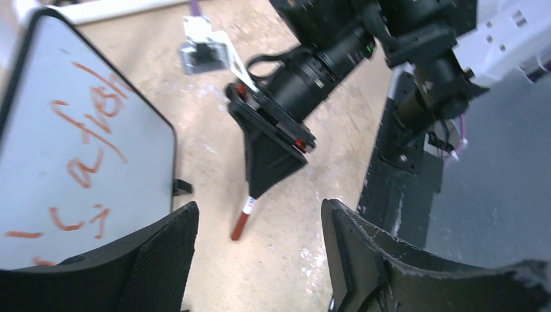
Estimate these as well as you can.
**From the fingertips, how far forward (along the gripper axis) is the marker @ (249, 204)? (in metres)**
approximately 0.109 metres

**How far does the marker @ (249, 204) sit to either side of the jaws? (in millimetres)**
left by 29 millimetres

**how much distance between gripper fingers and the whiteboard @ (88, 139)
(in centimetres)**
approximately 16.4 centimetres

